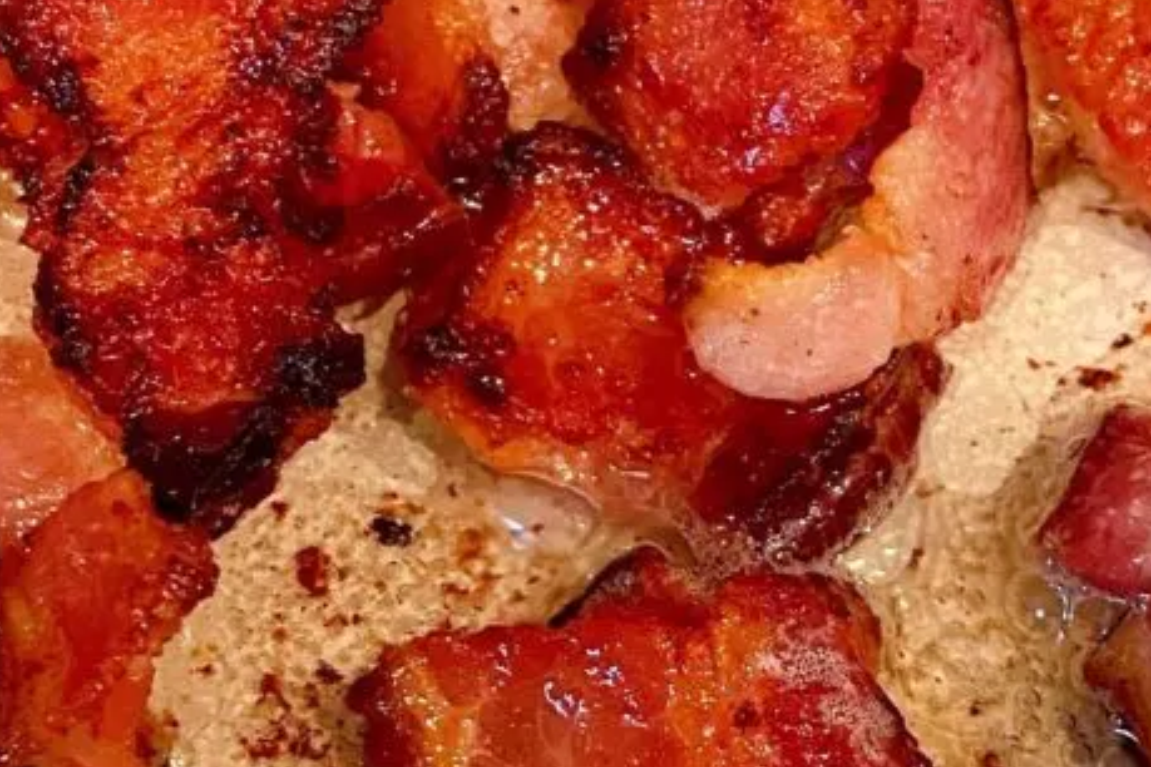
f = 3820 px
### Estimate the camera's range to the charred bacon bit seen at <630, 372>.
approx. 221 mm

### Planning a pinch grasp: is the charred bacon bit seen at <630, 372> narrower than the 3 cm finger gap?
yes

